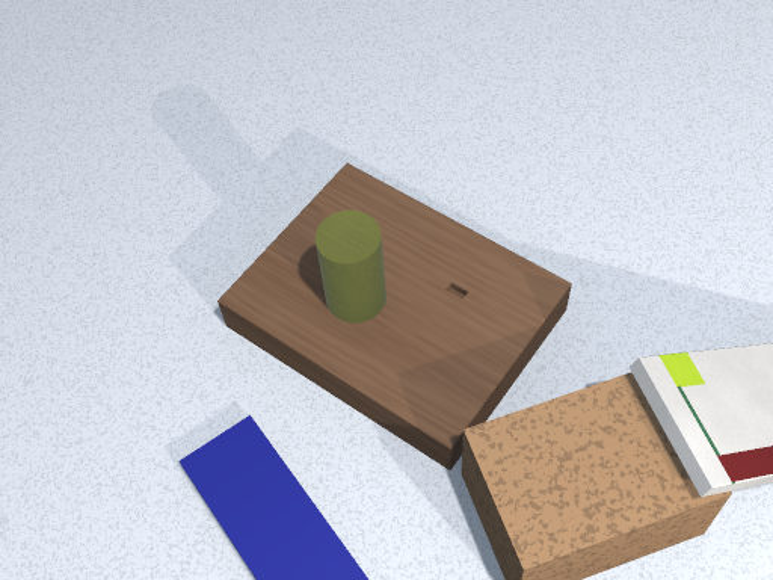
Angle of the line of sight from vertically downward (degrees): 33
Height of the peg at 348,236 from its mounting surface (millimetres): 43
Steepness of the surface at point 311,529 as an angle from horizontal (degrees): 0
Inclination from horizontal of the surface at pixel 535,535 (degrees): 0
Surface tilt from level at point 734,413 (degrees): 25
